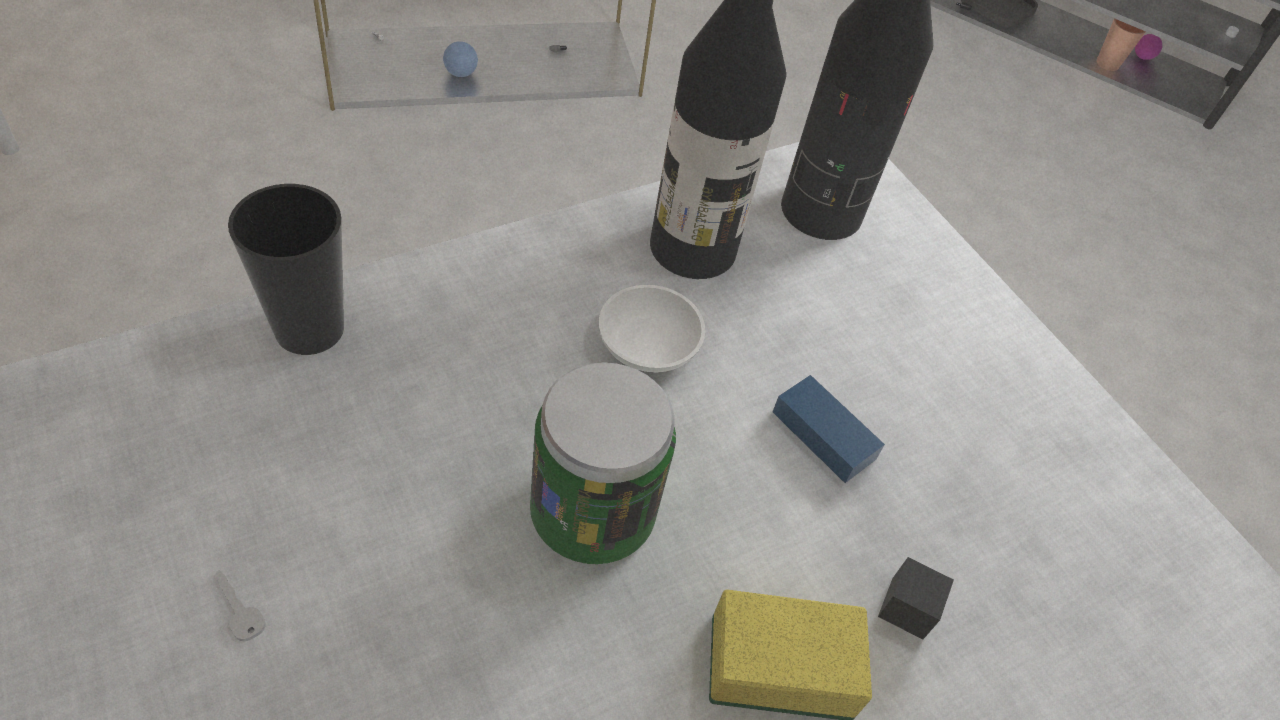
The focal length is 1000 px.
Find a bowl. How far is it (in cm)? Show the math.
Pixel: (651, 328)
Edges: (599, 328), (704, 328)
Size in pixels = 704 - 599 = 105 px
Physical size: about 8.2 cm
Depth = focal length * physical size / size in pixels = 1000 * 8.2 / 105 = 78.1 cm
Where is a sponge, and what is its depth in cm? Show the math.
Pixel: (790, 656)
Edges: (711, 645), (869, 665)
Size in pixels = sqrt((869 - 711)^2 + (665 - 645)^2) = 159 px
Physical size: about 9.6 cm
Depth = focal length * physical size / size in pixels = 1000 * 9.6 / 159 = 60.4 cm
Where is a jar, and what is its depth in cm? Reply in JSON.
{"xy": [600, 462], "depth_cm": 58.2}
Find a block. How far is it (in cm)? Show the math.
Pixel: (828, 428)
Edges: (788, 390), (867, 465)
Size in pixels = sqrt((867 - 788)^2 + (465 - 390)^2) = 109 px
Physical size: about 8.1 cm
Depth = focal length * physical size / size in pixels = 1000 * 8.1 / 109 = 74.3 cm
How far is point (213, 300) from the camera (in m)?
1.586
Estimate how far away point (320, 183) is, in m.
1.771
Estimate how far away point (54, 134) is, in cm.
176.7
